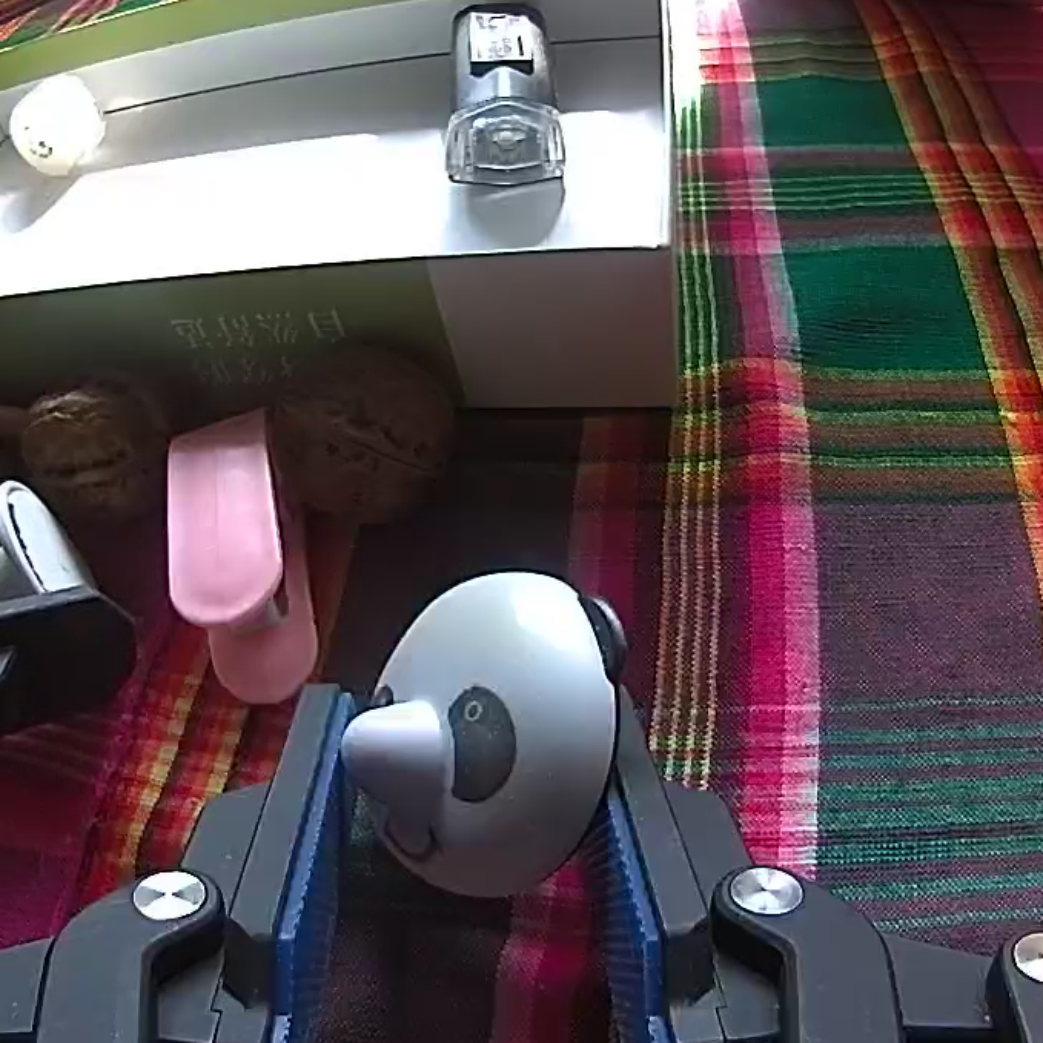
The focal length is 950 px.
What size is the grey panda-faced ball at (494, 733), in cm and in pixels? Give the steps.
Actual size ≈ 3.9 cm
Endpoints: (413, 869), (579, 593)
Size in pixels = √((579 - 413)² + (869 - 593)²) = 322 px
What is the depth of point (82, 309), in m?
0.165
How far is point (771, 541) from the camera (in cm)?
14.3
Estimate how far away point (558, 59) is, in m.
0.248
